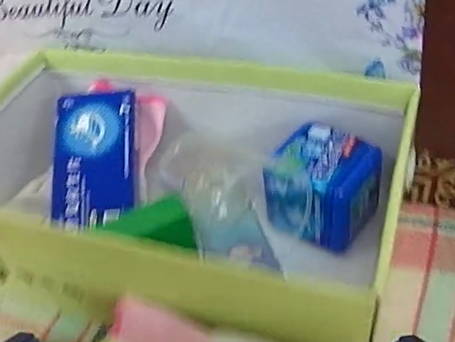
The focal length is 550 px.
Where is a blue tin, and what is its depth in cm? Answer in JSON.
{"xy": [324, 194], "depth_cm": 29.2}
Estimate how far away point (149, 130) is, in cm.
37.1
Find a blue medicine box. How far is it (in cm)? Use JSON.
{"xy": [93, 150], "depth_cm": 34.9}
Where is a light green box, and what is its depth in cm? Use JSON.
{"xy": [141, 274], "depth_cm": 24.6}
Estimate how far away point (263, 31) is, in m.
0.32
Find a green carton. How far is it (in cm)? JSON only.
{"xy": [152, 219], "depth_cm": 28.3}
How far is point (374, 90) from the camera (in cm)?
30.7
